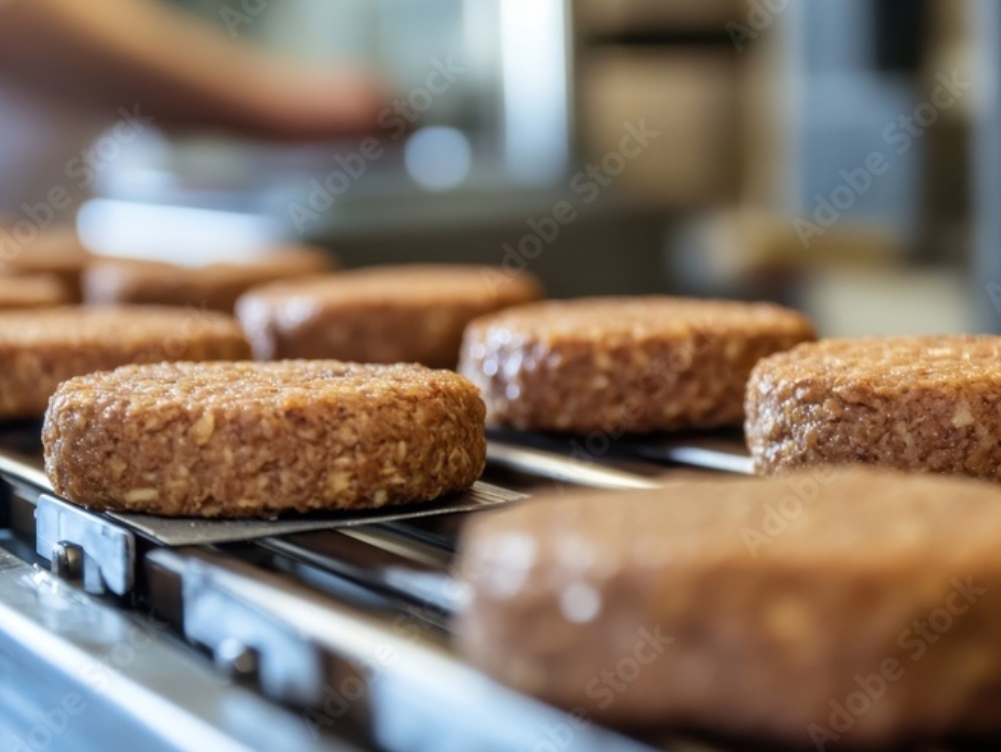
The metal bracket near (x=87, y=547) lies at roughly 534 mm from the camera.
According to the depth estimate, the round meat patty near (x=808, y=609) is 397 mm from the camera.
